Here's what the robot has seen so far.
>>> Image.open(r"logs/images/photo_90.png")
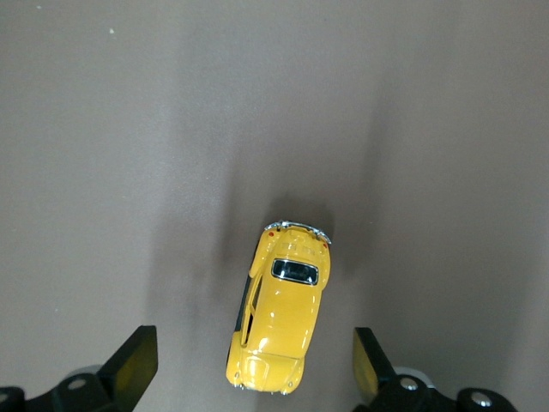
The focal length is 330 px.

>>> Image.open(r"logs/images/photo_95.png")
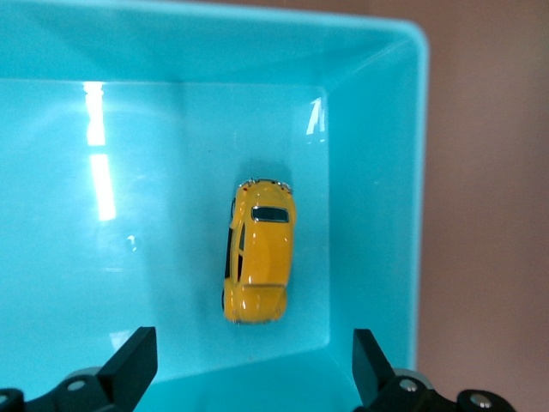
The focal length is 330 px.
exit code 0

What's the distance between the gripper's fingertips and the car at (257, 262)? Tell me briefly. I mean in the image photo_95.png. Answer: Distance from the fingertips to the car at (257, 262): 6.5 centimeters.
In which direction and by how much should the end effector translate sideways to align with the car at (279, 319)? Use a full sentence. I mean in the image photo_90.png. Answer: Centering the tool tip on the car at (279, 319) calls for a sideways translation of 1.2 centimeters to the right.
